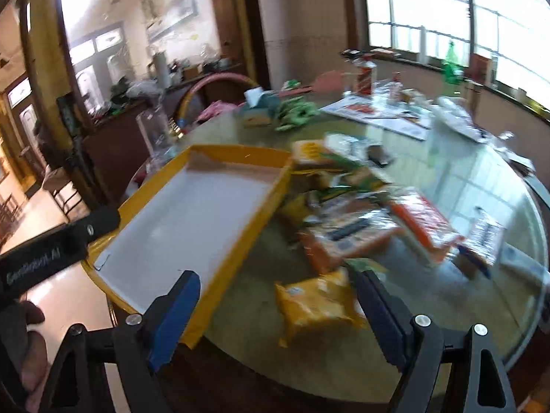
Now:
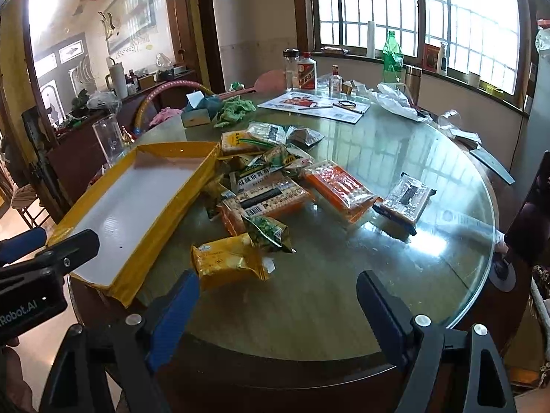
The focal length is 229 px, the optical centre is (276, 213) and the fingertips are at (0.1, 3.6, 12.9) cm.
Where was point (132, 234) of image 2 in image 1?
[190, 256]
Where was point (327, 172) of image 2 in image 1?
[413, 203]
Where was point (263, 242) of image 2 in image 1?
[363, 288]
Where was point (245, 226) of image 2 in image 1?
[340, 266]
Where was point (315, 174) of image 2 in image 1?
[400, 204]
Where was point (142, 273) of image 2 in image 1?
[211, 310]
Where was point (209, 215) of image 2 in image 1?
[288, 243]
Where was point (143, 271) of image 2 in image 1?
[213, 309]
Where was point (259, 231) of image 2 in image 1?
[362, 276]
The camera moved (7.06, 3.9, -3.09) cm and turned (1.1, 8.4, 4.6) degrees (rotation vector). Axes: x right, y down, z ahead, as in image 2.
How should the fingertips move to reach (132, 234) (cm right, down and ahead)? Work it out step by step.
In image 1: (190, 256)
Lens distortion: large, but it mostly cancels out here
Corrected for the turn = (190, 256) rotated by (-1.1, -8.4, -4.6) degrees = (153, 272)
Parallax in y = 272 - 234 = 38 px
Pixels from centre = 272 - 213 = 59 px
Depth = (focal length * move down - pixels from centre * move ahead) / parallax = (229 * 3.9 - 59 * (-3.09)) / 38 = (893.1 - (-182.31)) / 38 = 1075.41 / 38 = 28.3 cm
Right of the camera ~ -20.9 cm
Down from the camera ~ 3.1 cm
From the fingertips = (right, down, depth) - fingertips = (-20.9, 3.1, 28.3) - (0.1, 3.6, 12.9) = (-21.0, -0.5, 15.4) cm
Between the fingers? no
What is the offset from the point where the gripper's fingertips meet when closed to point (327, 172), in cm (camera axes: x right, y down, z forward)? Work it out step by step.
In image 1: (413, 203)
Lens distortion: too large to triangulate
Estimated depth ~ 33.5 cm
Right of the camera ~ 7.7 cm
Down from the camera ~ -6.1 cm
From the fingertips = (right, down, depth) - fingertips = (7.7, -6.1, 33.5) - (0.1, 3.6, 12.9) = (7.6, -9.7, 20.6) cm
Between the fingers? no
